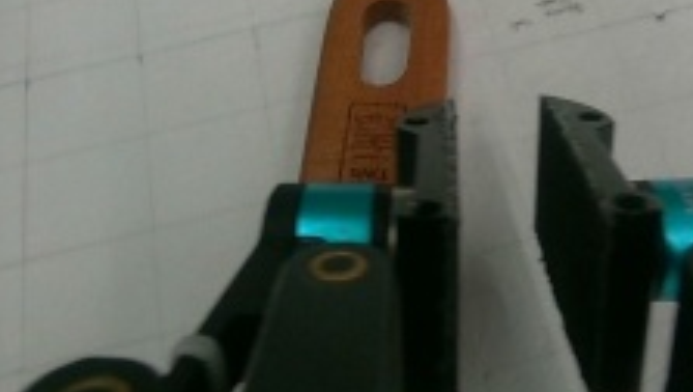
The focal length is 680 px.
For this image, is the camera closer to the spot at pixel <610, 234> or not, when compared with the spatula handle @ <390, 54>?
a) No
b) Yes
b
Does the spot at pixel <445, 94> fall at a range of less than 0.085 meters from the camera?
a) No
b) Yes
a
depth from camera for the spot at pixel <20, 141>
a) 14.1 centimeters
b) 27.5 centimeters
a
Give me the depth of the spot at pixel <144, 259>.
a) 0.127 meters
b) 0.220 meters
a
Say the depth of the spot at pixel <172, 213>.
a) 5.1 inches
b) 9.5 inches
a
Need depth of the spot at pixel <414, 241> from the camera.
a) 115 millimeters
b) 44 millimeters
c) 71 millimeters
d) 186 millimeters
c
